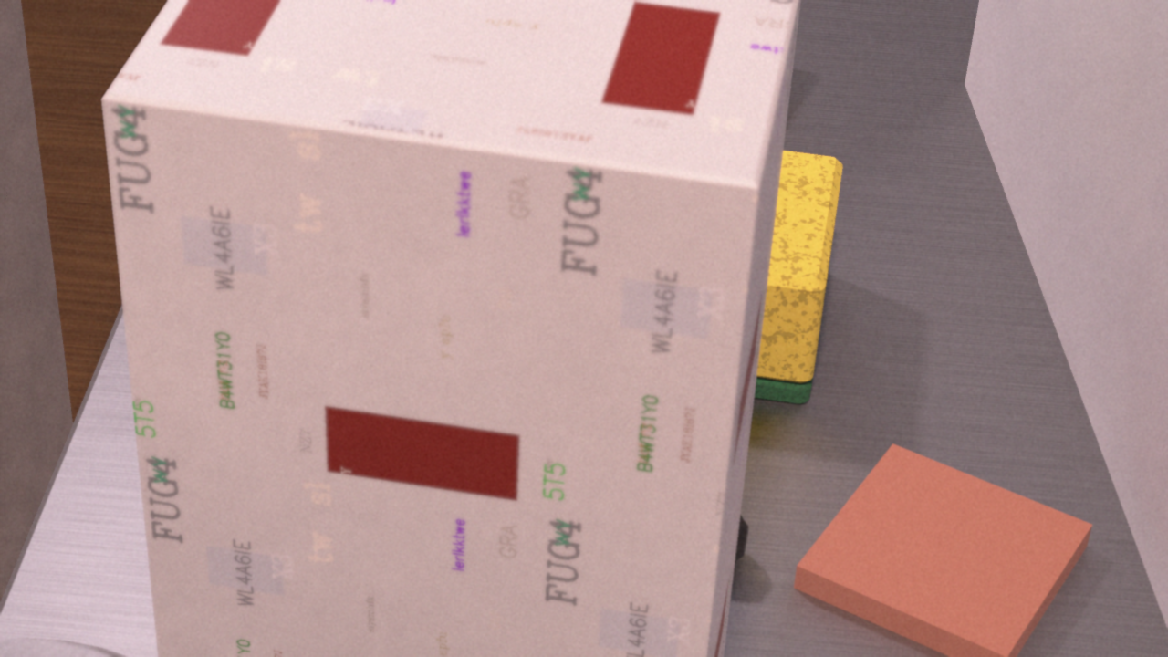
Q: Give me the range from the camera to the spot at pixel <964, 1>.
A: 28.8 inches
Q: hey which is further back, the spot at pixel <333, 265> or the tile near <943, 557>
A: the tile near <943, 557>
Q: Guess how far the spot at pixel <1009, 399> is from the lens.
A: 22.3 inches
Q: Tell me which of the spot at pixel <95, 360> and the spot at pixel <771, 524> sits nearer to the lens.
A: the spot at pixel <771, 524>
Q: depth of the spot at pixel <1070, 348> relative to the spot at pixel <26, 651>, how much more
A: 10.3 inches
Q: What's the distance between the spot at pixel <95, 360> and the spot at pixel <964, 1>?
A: 49.9 inches
